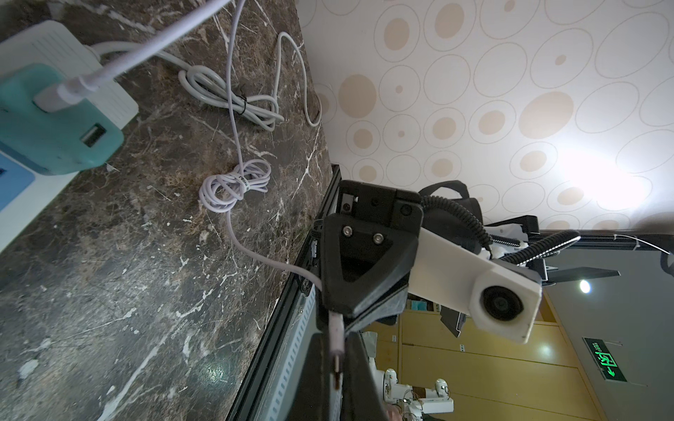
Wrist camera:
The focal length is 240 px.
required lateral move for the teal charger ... left
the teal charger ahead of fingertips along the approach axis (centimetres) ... 4.9
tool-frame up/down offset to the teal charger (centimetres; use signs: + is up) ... 6.5
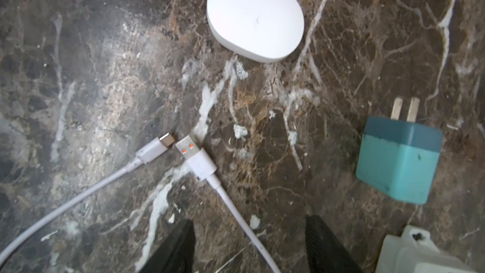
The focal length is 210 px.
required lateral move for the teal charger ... right
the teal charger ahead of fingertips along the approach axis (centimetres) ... 4.3
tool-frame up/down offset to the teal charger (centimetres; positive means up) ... 1.2
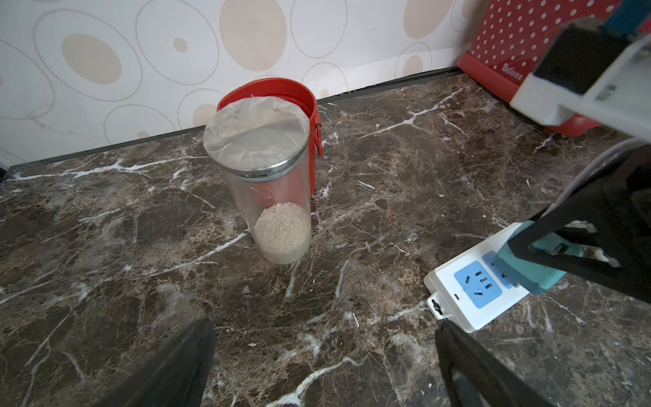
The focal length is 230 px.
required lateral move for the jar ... left
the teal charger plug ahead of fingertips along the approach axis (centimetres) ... 7.8
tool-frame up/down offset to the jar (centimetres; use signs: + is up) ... 5.9
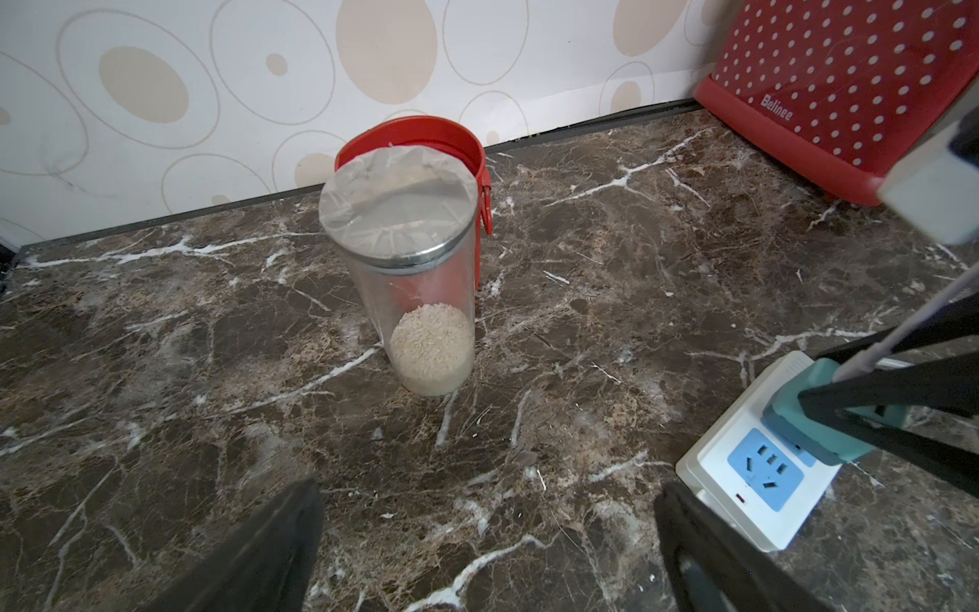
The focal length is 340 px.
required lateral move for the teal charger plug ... right
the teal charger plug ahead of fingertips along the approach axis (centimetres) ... 8.0
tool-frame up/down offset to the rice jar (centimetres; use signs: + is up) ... 5.9
